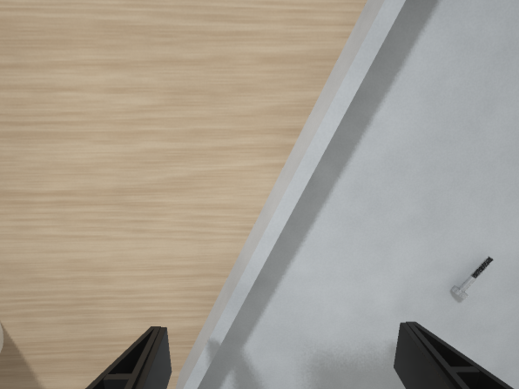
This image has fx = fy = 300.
The gripper's remaining advance to be level with the bolt is 5 centimeters.
To point right at the tray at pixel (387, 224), I need to shift 5 centimeters right and 2 centimeters up.
Distance from the claw tips to pixel (333, 226) is estimated at 6 centimeters.
For the fingers to point right at pixel (325, 220), the wrist-cam view says move up.
The sideways and vertical offset from the gripper's axis to pixel (427, 231) is 7 centimeters right and 2 centimeters up.
Compared with the fingertips, the bolt sits off to the side by 10 centimeters right.
To bring the tool in line with pixel (325, 220), nudge it right.
